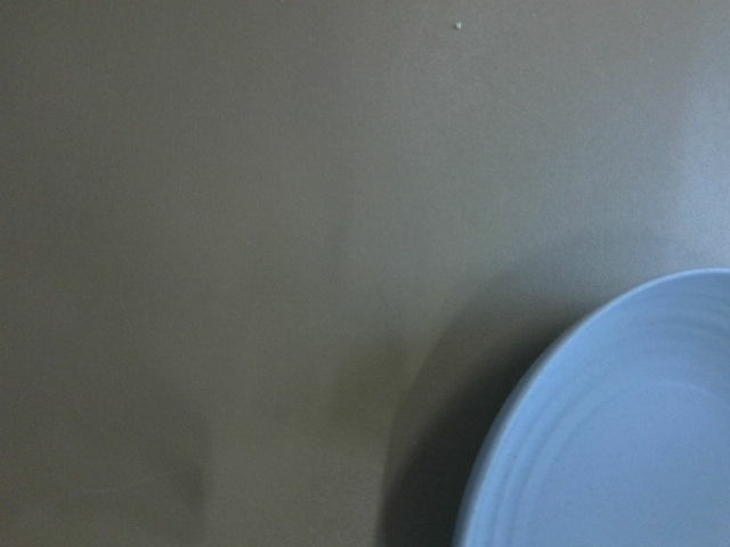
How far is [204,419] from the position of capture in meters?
0.16

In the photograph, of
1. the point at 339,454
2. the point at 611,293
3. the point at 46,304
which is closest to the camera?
the point at 46,304

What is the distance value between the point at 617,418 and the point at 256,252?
15.3cm

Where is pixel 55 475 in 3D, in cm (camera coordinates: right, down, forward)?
(-8.7, 5.6, 14.8)

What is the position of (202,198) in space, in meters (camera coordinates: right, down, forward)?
(-0.050, -0.024, 0.164)

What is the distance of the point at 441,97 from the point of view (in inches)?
7.62

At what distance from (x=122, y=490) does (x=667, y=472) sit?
20.4 centimetres

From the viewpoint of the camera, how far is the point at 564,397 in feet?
0.64

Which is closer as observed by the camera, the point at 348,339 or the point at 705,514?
the point at 348,339

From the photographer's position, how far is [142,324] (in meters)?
0.16

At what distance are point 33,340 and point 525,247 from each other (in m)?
0.17

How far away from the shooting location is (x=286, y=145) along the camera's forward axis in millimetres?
174

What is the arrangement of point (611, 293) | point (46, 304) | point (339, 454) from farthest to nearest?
1. point (611, 293)
2. point (339, 454)
3. point (46, 304)

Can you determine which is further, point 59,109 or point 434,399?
point 434,399

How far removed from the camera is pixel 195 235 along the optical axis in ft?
0.54

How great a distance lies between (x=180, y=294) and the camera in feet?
0.53

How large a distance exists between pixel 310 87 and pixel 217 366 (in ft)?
0.32

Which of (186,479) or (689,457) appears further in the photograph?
(689,457)

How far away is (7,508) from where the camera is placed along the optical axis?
14.4 centimetres

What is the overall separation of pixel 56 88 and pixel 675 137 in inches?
9.31

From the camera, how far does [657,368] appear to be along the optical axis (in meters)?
0.21

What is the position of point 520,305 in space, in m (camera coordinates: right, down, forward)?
(0.058, 0.011, 0.200)

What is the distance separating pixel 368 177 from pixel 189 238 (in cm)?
6.3
